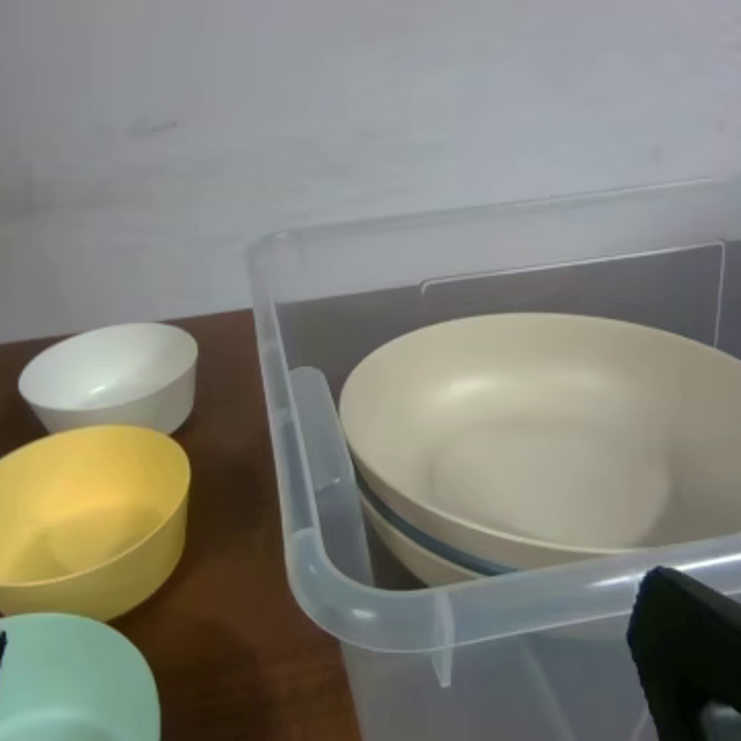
Which way does the yellow bowl at pixel [64, 523] travel if it's shoved outward, away from the photo's middle, left or right?
a: right
b: left
b
If the camera pans right, does the white bowl at pixel [110, 377] leave the frame later or earlier than whatever is at the centre right now?
a: earlier
b: later
a
